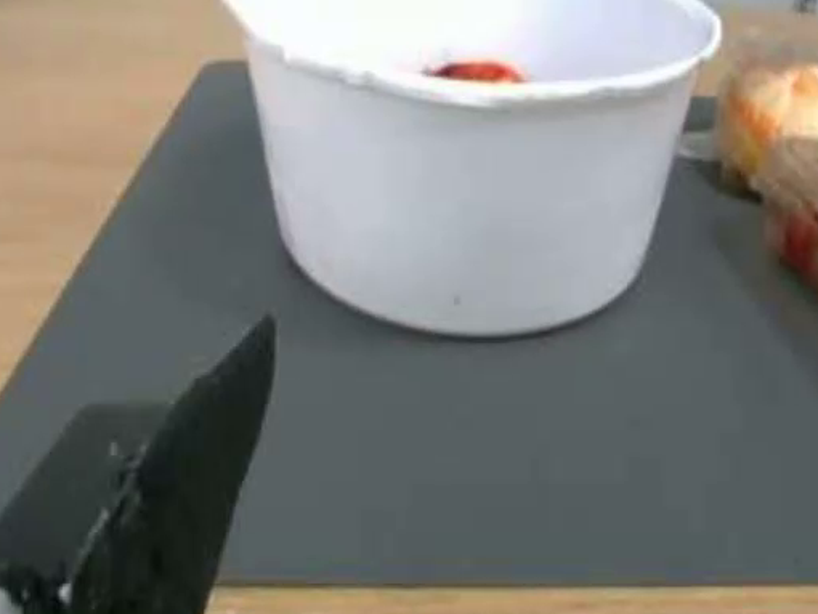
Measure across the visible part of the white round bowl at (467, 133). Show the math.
Actual size: about 18.1 cm
Endpoints: (258, 110), (671, 156)
Size in the image = sqrt((671 - 258)^2 + (156 - 110)^2) = 416 px
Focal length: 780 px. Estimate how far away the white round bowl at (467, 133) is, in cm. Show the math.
Distance from the camera = focal length * actual size / size in the image = 780 * 18.1 / 416 = 33.9 cm
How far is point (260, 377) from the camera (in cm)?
12.4
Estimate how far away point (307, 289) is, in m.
0.37
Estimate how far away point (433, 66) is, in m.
0.48
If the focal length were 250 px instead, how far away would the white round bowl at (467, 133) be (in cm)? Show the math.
Distance from the camera = focal length * actual size / size in the image = 250 * 18.1 / 416 = 10.9 cm
